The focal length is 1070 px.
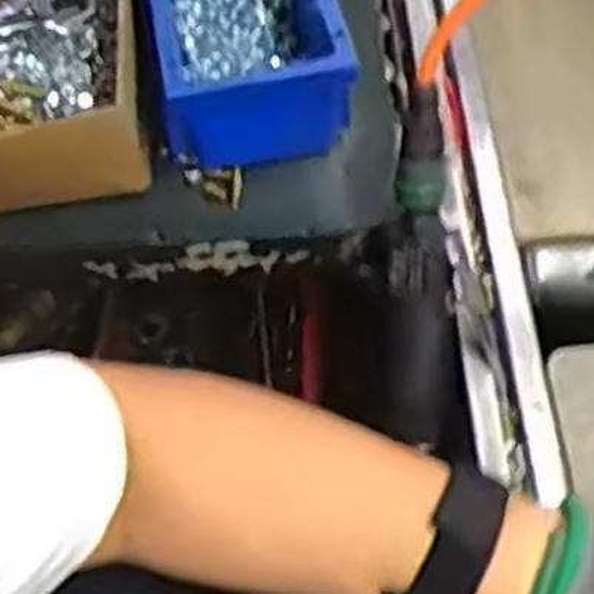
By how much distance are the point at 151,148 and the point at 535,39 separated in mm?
265

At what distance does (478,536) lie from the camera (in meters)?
0.390

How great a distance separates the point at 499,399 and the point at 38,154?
0.264 meters

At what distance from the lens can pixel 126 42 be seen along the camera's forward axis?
605 mm

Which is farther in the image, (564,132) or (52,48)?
(564,132)

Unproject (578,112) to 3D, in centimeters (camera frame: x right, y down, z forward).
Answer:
(17.3, -11.4, 66.2)

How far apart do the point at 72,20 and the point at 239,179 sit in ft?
0.435

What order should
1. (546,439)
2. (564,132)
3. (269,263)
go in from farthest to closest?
(564,132)
(269,263)
(546,439)

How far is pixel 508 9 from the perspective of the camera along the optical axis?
2.269 feet

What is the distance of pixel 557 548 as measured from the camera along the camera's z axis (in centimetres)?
39.7

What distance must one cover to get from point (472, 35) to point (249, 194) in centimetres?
20.0

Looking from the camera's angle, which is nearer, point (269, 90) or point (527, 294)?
point (269, 90)

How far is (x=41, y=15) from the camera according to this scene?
58.5 centimetres

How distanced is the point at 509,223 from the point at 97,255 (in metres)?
0.229

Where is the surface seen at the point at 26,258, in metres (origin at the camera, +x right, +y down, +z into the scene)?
(-0.146, -0.020, 0.570)

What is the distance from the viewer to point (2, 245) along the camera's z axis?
563 mm

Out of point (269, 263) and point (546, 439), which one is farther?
point (269, 263)

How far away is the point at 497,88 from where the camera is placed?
0.658m

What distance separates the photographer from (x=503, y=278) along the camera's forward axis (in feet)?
1.947

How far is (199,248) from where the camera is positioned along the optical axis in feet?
1.883

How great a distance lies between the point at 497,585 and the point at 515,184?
28.5 cm

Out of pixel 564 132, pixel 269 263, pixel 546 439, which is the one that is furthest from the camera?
pixel 564 132

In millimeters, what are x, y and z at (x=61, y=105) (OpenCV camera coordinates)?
(-128, -104, 571)
